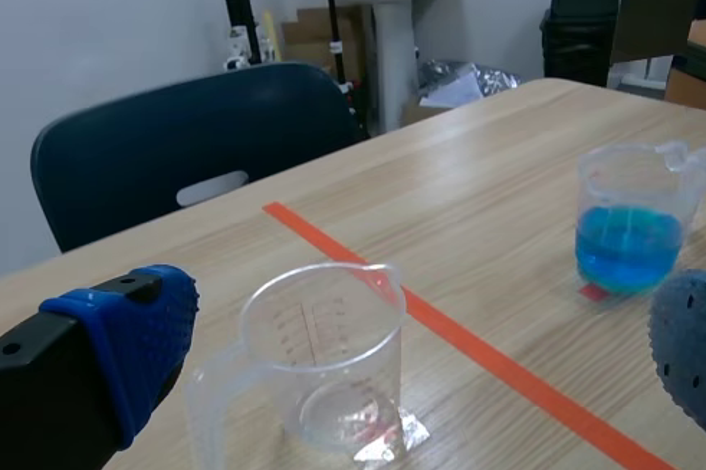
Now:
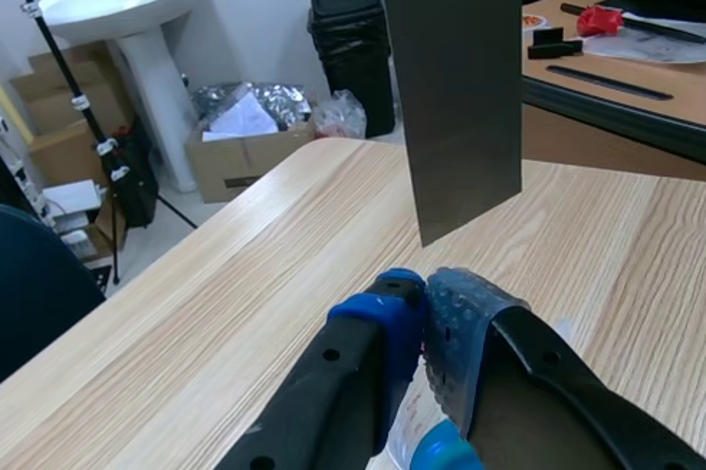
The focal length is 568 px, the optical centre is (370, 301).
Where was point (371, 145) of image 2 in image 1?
[588, 88]
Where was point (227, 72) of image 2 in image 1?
[456, 53]
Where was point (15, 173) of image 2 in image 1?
hidden
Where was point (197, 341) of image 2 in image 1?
[437, 165]
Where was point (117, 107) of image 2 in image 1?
[355, 63]
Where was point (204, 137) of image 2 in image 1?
[422, 102]
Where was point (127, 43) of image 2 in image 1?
[380, 10]
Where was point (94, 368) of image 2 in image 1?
[366, 166]
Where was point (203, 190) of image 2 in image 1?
hidden
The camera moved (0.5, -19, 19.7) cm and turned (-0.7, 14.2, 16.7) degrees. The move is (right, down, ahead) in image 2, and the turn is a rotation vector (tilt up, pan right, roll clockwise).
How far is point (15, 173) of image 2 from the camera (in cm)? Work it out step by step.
Match in image 1: hidden, so can't triangulate
Depth ≈ 171.7 cm
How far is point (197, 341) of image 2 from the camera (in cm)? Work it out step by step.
Match in image 1: (437, 165)
Lens distortion: small
With the camera's turn undone = (437, 165) rotated by (0.7, -14.2, -16.7) degrees = (254, 163)
Shift in y = 163 − 341 = -178 px
Pixels from centre = 163 − 301 = -138 px
Depth = (focal length × move down − pixels from centre × move ahead) ÷ shift = (568 × (-19) − (-138) × 19.7) ÷ (-178) = (-10792 − (-2718.6)) ÷ (-178) = -8073.4 ÷ (-178) = 45.4 cm
